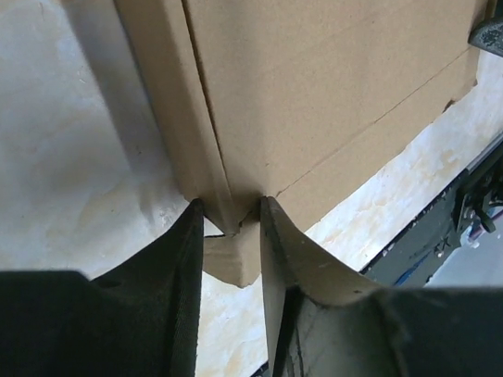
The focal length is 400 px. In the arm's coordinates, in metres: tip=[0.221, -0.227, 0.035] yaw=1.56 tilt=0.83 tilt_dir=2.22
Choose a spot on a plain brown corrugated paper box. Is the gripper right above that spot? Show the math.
Plain brown corrugated paper box: pixel (297, 30)
Going straight down, the gripper lands at: (234, 206)
Gap right in the image ~ 0.018 m
Gap up in the image ~ 0.062 m
Image right, in the arm's axes = (cos(yaw), sin(yaw)) = (cos(1.56), sin(1.56)) = (0.011, 1.000)
Image up, in the arm's axes = (-sin(yaw), cos(yaw)) = (-1.000, 0.011)
Move = gap right * image right + gap up * image up = 0.018 * (0.011, 1.000) + 0.062 * (-1.000, 0.011) = (-0.062, 0.019) m
Goal = tip + move = (0.221, -0.227) + (-0.062, 0.019) = (0.159, -0.208) m
Distance to move = sqrt((-0.062)**2 + 0.019**2) = 0.065 m
Lined up (within 0.02 m)? 0.065 >= 0.02, so no
